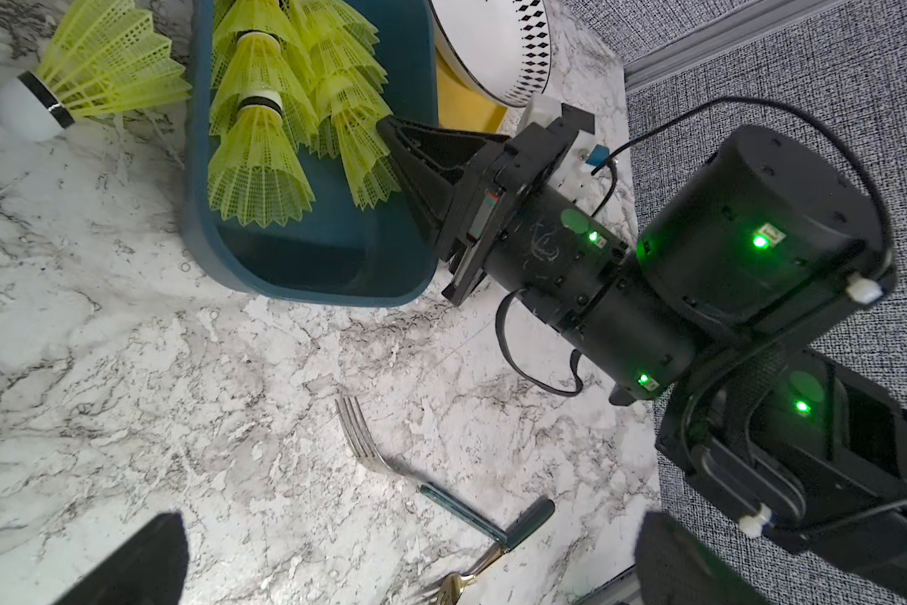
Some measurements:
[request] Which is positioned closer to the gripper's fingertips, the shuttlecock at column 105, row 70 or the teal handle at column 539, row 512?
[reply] The shuttlecock
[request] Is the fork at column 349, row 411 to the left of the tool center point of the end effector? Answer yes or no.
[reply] Yes
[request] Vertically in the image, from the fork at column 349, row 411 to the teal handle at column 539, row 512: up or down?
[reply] Down
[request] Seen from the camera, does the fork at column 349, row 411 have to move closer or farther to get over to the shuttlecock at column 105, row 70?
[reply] Closer
